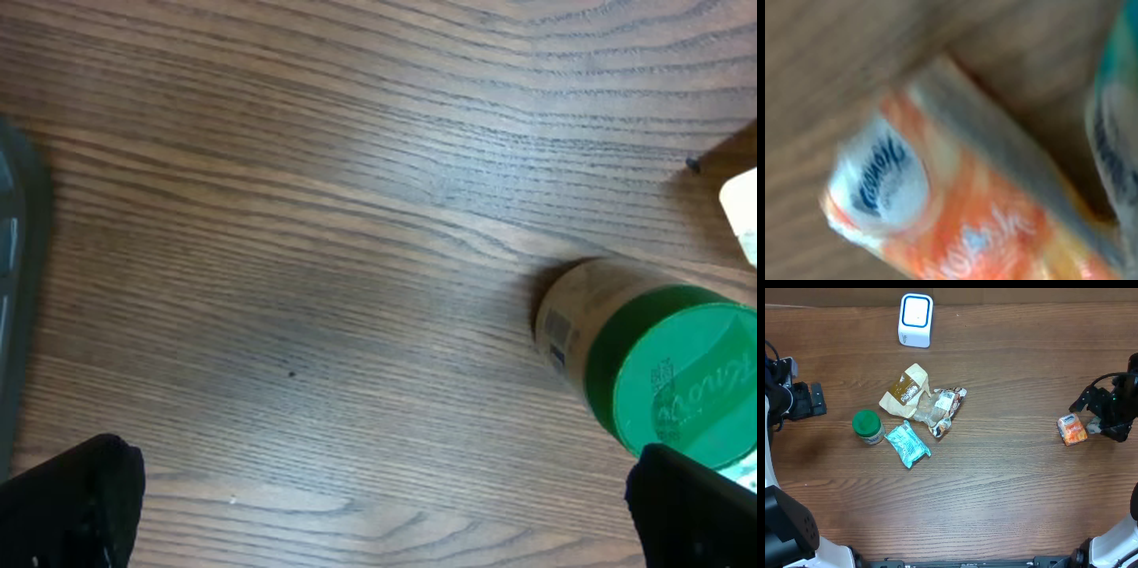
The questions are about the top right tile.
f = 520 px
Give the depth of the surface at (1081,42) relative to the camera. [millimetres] The surface at (1081,42) sits about 130 millimetres away.
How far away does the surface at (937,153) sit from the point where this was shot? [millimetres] 127 millimetres, roughly.
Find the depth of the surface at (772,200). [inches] That's 7.7 inches.
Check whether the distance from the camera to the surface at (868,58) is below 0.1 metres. No.
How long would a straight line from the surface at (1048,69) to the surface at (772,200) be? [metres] My estimate is 0.115 metres.
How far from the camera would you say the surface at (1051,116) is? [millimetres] Roughly 143 millimetres.
